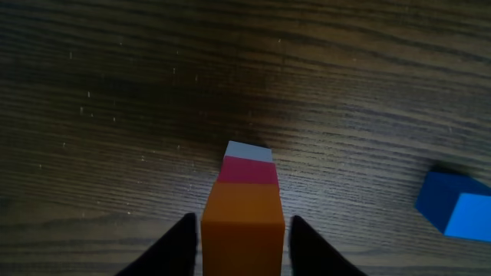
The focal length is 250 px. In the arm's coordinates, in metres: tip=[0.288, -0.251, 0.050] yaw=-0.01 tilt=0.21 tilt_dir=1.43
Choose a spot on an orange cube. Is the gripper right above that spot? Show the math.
Orange cube: at (242, 222)
Spot straight below the gripper: (240, 230)
Error right in the picture ≈ 0.001 m
Error up in the picture ≈ 0.015 m
Picture right, in the arm's axes = (cos(yaw), sin(yaw)) = (cos(-0.01), sin(-0.01)) = (1.000, -0.010)
Picture up, in the arm's axes = (-sin(yaw), cos(yaw)) = (0.010, 1.000)
Move = error right * picture right + error up * picture up = 0.001 * (1.000, -0.010) + 0.015 * (0.010, 1.000) = (0.001, 0.015) m
Goal = tip + move = (0.288, -0.251) + (0.001, 0.015) = (0.289, -0.236) m
Length of the move = sqrt(0.001^2 + 0.015^2) = 0.015 m
Lined up (within 0.02 m)? 0.015 < 0.02, so yes
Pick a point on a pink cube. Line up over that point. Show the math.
Pink cube: at (247, 170)
Spot straight below the gripper: (240, 230)
Error right in the picture ≈ 0.002 m
Error up in the picture ≈ 0.016 m
Picture right, in the arm's axes = (cos(yaw), sin(yaw)) = (cos(-0.01), sin(-0.01)) = (1.000, -0.010)
Picture up, in the arm's axes = (-sin(yaw), cos(yaw)) = (0.010, 1.000)
Move = error right * picture right + error up * picture up = 0.002 * (1.000, -0.010) + 0.016 * (0.010, 1.000) = (0.002, 0.016) m
Goal = tip + move = (0.288, -0.251) + (0.002, 0.016) = (0.290, -0.235) m
Length of the move = sqrt(0.002^2 + 0.016^2) = 0.016 m
Lined up before the move (within 0.02 m)? 0.016 < 0.02, so yes
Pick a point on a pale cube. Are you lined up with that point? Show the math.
Pale cube: at (248, 150)
Spot straight below the gripper: (240, 230)
Error right in the picture ≈ 0.003 m
Error up in the picture ≈ 0.017 m
Picture right, in the arm's axes = (cos(yaw), sin(yaw)) = (cos(-0.01), sin(-0.01)) = (1.000, -0.010)
Picture up, in the arm's axes = (-sin(yaw), cos(yaw)) = (0.010, 1.000)
Move = error right * picture right + error up * picture up = 0.003 * (1.000, -0.010) + 0.017 * (0.010, 1.000) = (0.003, 0.017) m
Goal = tip + move = (0.288, -0.251) + (0.003, 0.017) = (0.291, -0.234) m
Length of the move = sqrt(0.003^2 + 0.017^2) = 0.017 m
Lined up (within 0.02 m)? 0.017 < 0.02, so yes
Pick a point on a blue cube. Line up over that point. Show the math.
Blue cube: at (456, 207)
Spot straight below the gripper: (240, 230)
Error right in the picture ≈ 0.109 m
Error up in the picture ≈ -0.007 m, ignoring height (the point only appears above the landing spot because of the viewpoint)
Picture right, in the arm's axes = (cos(yaw), sin(yaw)) = (cos(-0.01), sin(-0.01)) = (1.000, -0.010)
Picture up, in the arm's axes = (-sin(yaw), cos(yaw)) = (0.010, 1.000)
Move = error right * picture right + error up * picture up = 0.109 * (1.000, -0.010) + (-0.007) * (0.010, 1.000) = (0.109, -0.008) m
Goal = tip + move = (0.288, -0.251) + (0.109, -0.008) = (0.397, -0.259) m
Length of the move = sqrt(0.109^2 + (-0.008)^2) = 0.109 m
Lined up before the move (within 0.02 m)? 0.109 >= 0.02, so no
